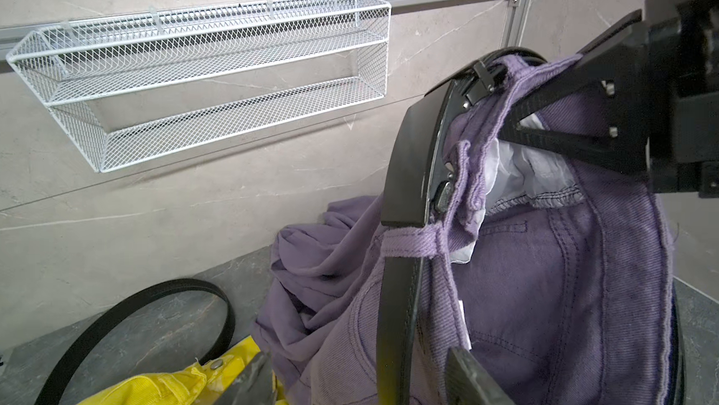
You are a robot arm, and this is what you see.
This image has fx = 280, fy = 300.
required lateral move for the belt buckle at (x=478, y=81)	Right.
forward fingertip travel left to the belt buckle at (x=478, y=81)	7.7 centimeters.
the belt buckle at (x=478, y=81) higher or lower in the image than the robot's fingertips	Higher.
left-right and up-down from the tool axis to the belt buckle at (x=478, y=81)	5.4 centimeters right, 7.9 centimeters up.
